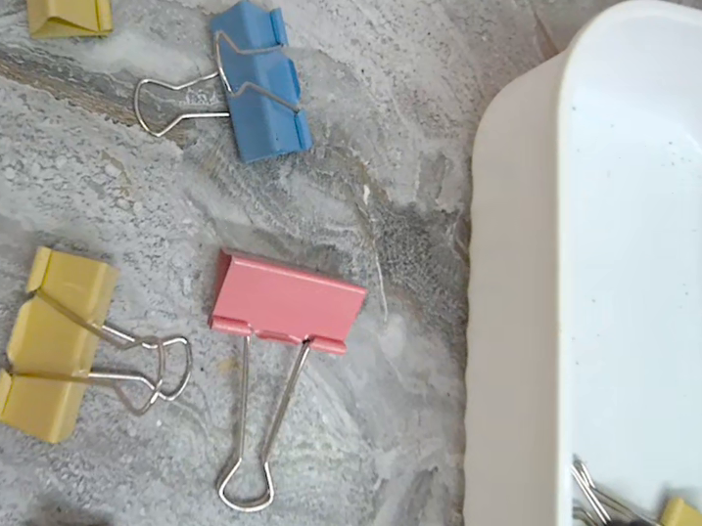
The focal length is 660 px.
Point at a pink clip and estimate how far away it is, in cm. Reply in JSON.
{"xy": [277, 302], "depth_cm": 22.3}
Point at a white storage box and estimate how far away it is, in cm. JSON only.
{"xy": [682, 339], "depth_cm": 29.6}
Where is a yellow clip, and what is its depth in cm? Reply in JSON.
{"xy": [49, 347], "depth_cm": 19.6}
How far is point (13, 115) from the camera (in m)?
0.214
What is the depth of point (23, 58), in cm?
21.7
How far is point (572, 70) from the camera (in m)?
0.210
